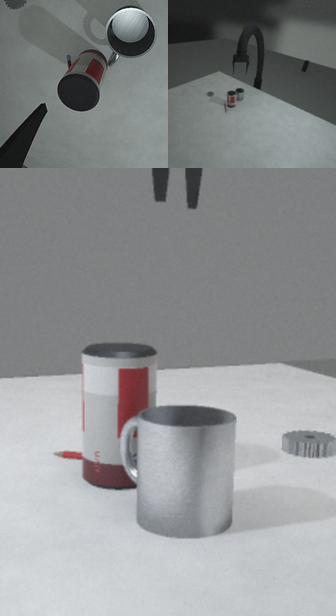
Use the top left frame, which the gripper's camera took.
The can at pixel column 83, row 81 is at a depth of 0.242 meters.
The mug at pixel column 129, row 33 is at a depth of 0.306 meters.
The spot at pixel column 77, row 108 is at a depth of 0.268 meters.
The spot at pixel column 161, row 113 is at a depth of 0.380 meters.
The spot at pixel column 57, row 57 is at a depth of 0.371 meters.
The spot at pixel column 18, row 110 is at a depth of 0.482 meters.
